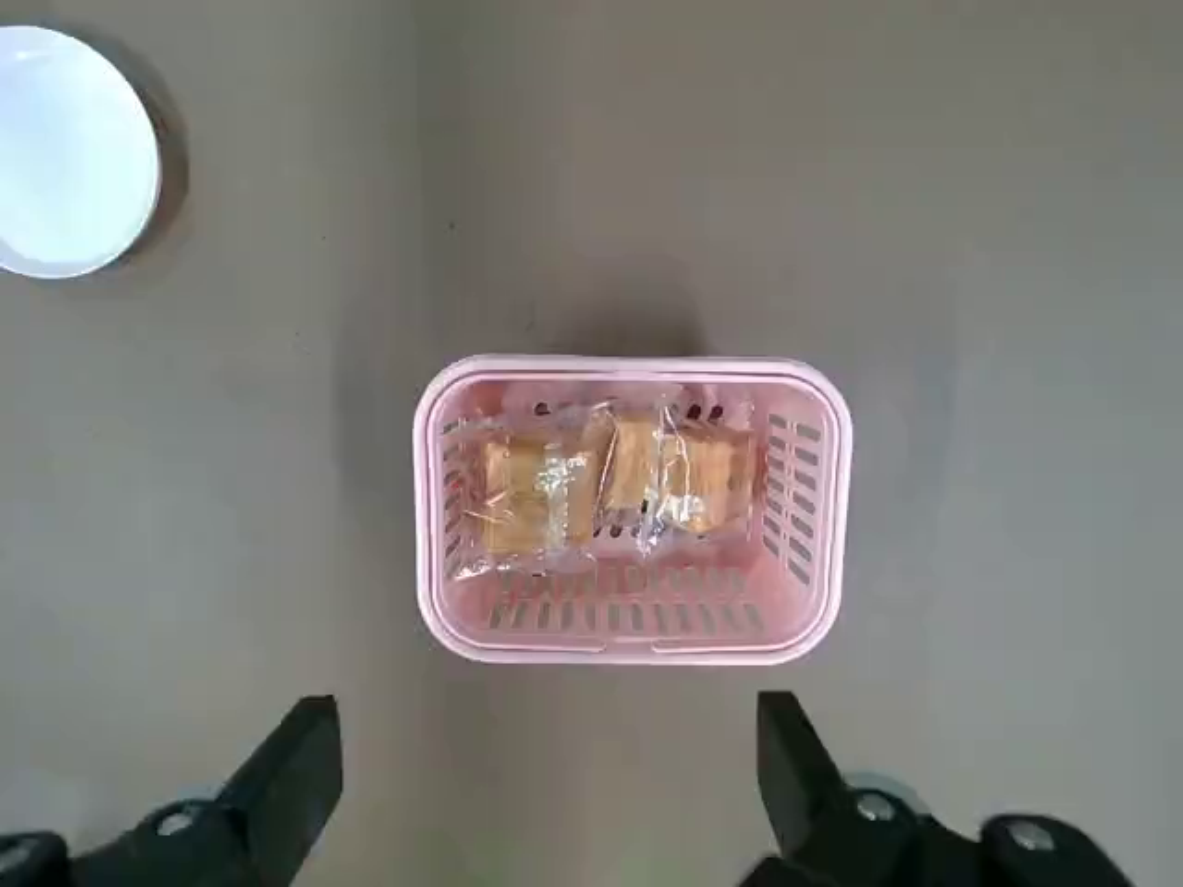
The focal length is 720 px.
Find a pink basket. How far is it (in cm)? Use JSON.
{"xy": [753, 601], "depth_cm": 47.9}
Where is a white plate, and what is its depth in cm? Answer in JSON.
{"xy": [80, 152], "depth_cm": 56.0}
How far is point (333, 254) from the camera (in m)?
0.58
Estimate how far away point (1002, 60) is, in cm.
54.5
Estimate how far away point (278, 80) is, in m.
0.56
